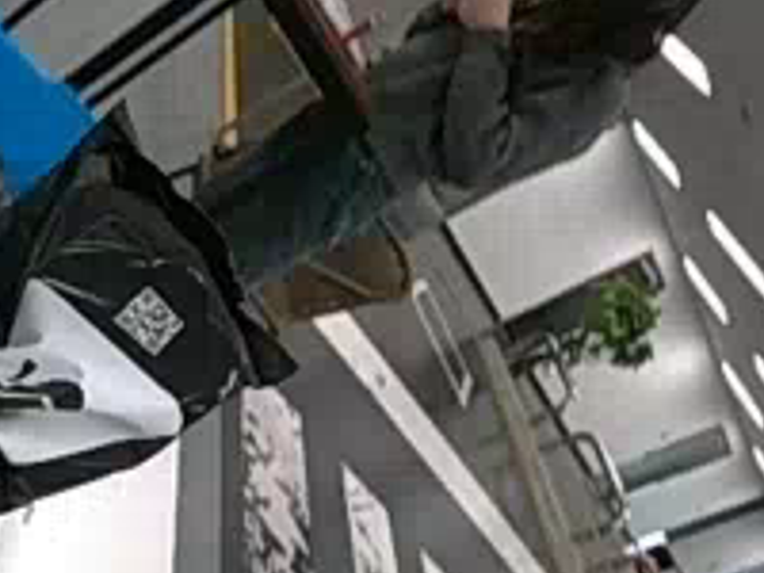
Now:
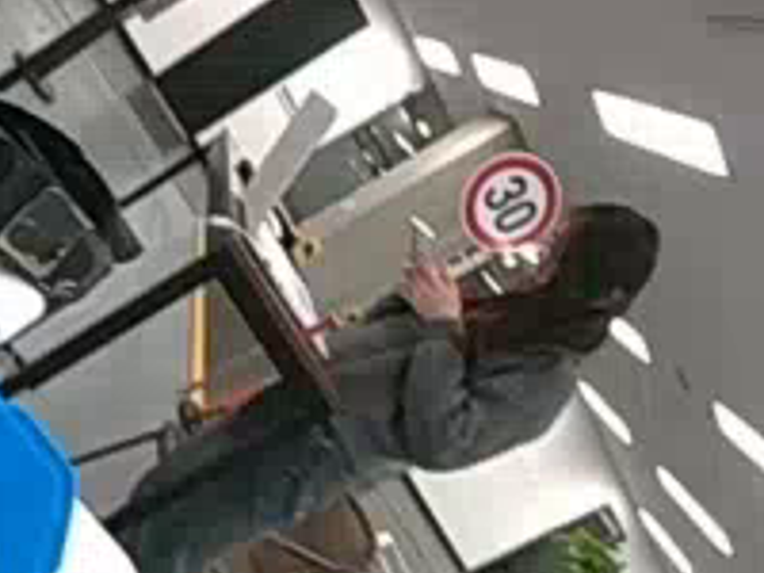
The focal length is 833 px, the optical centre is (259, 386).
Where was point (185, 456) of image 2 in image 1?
[221, 181]
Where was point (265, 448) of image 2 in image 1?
[302, 168]
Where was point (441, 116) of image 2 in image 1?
out of view
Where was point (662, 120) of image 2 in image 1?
out of view
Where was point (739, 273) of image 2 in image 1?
out of view
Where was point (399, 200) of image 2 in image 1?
out of view
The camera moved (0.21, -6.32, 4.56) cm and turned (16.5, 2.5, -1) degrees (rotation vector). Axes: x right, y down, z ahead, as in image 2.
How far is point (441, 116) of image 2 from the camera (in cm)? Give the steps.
Match in image 1: out of view, so can't triangulate
Depth ≈ 718.4 cm
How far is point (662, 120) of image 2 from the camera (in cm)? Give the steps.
Match in image 1: out of view, so can't triangulate
Depth ≈ 400.2 cm
